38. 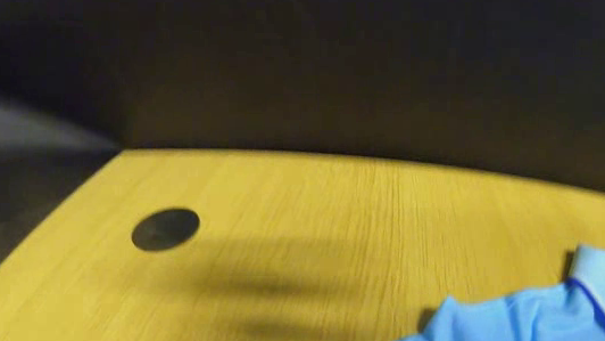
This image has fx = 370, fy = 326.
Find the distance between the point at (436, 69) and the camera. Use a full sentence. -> From where the picture was taken, the point at (436, 69) is about 0.233 metres away.
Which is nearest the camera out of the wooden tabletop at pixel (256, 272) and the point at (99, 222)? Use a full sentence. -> Between the wooden tabletop at pixel (256, 272) and the point at (99, 222), the lens is nearest to the wooden tabletop at pixel (256, 272).
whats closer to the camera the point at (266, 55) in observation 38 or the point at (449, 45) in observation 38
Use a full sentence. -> Looking at the point at (266, 55) in observation 38 and the point at (449, 45) in observation 38, the camera sits closer to the point at (449, 45) in observation 38.
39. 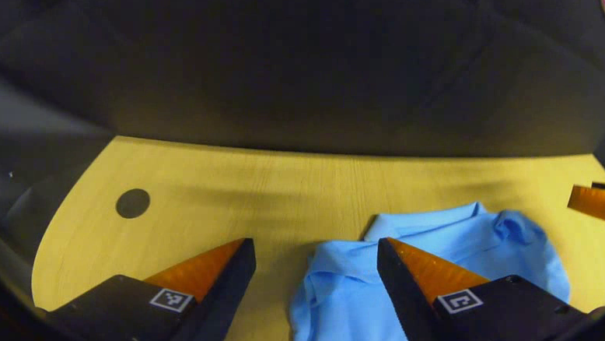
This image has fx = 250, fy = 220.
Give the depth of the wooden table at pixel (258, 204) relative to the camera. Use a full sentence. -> Looking through the camera, the wooden table at pixel (258, 204) is about 0.283 metres away.
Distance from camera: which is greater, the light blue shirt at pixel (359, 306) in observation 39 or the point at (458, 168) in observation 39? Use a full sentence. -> Depth comparison of the light blue shirt at pixel (359, 306) in observation 39 and the point at (458, 168) in observation 39: the farther is the point at (458, 168) in observation 39.
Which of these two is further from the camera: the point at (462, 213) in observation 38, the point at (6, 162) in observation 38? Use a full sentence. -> Of the point at (462, 213) in observation 38 and the point at (6, 162) in observation 38, the one sitting further away is the point at (6, 162) in observation 38.
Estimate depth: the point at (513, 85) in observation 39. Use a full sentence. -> The depth at the point at (513, 85) in observation 39 is 0.167 metres.
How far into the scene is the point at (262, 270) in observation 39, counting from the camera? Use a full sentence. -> The distance between the lens and the point at (262, 270) in observation 39 is 0.238 metres.
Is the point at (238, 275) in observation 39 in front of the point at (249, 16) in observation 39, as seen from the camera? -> yes
